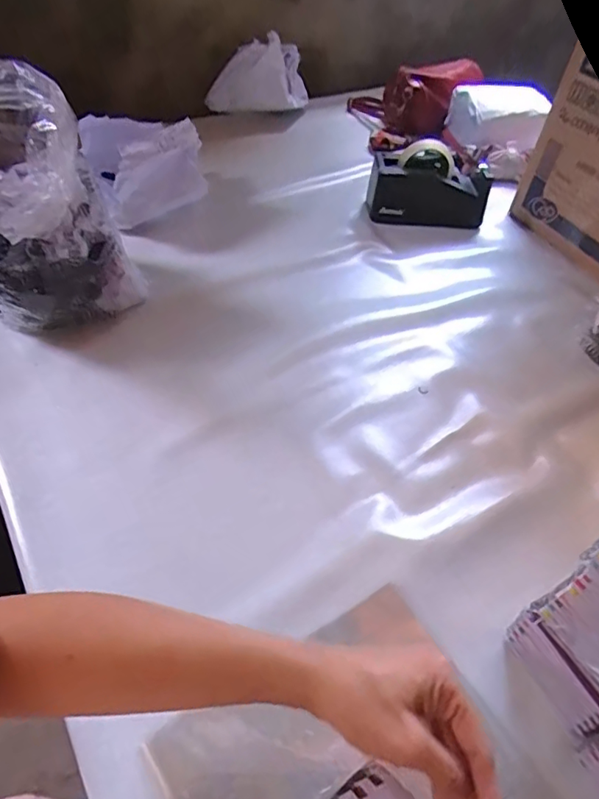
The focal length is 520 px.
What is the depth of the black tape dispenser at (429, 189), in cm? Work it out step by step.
Opposite edges: (368, 183), (492, 183)
Real size ≈ 21.6 cm
Size in the image = 492 − 368 = 124 px
Distance from the camera = focal length × real size ÷ size in the image = 520 × 21.6 ÷ 124 = 90.6 cm
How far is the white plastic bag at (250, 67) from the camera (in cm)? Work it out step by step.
Opposite edges: (205, 97), (308, 97)
Real size ≈ 21.3 cm
Size in the image = 308 − 205 = 103 px
Distance from the camera = focal length × real size ÷ size in the image = 520 × 21.3 ÷ 103 = 107.5 cm
